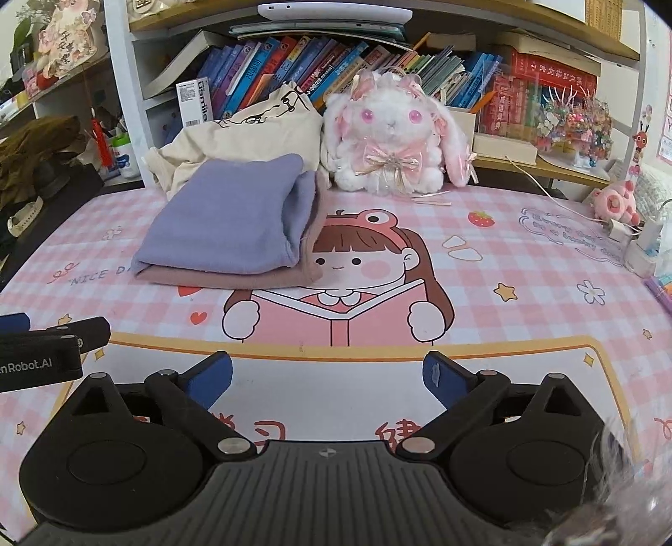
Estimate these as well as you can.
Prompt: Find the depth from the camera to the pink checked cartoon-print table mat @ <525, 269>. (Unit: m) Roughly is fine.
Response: Depth: 0.30 meters.

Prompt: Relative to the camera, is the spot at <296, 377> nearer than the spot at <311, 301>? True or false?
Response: true

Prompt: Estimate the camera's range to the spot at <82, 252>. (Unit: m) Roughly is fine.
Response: It's 0.38 meters away.

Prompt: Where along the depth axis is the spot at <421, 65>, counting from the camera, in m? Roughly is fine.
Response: Maybe 0.42 meters.

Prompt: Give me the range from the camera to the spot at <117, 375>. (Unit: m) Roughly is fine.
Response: 0.22 meters, roughly.

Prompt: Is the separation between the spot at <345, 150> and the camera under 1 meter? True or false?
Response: true

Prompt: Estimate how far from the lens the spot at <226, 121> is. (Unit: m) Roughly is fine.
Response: The spot at <226, 121> sits about 0.48 meters away.

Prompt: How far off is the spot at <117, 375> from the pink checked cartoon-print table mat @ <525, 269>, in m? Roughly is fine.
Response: Somewhere around 0.42 meters.

